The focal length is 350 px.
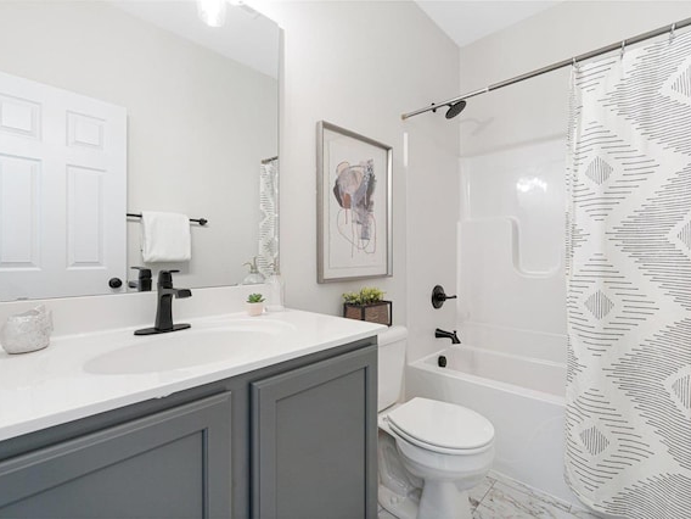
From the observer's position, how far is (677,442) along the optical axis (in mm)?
1158

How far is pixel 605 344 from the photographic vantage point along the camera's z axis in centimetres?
129

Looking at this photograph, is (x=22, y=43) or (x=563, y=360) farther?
(x=563, y=360)

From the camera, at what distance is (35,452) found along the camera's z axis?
1.66 ft

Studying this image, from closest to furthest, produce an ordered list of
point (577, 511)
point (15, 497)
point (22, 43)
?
point (15, 497) → point (22, 43) → point (577, 511)

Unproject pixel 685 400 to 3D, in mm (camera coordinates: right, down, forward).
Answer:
(1145, 472, 1133)

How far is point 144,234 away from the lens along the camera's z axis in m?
1.09

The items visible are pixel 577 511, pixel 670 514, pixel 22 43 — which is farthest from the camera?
pixel 577 511

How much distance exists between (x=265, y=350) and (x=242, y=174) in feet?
2.44

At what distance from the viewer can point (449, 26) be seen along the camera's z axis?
92.7 inches

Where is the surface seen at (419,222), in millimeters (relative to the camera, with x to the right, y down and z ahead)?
(463, -232, 2162)

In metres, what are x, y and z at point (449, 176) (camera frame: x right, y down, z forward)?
(0.75, -0.60, 2.46)

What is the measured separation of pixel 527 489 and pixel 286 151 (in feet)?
6.17

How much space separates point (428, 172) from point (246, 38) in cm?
133

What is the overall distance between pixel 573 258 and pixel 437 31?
1.84 m

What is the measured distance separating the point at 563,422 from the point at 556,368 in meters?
0.63

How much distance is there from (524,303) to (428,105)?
144cm

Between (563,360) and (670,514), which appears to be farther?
(563,360)

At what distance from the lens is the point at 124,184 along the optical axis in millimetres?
1049

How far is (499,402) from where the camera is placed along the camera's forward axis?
1.67m

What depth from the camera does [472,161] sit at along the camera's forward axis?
2.54 meters

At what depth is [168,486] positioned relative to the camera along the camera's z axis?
63 centimetres

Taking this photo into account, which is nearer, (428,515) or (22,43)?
(22,43)
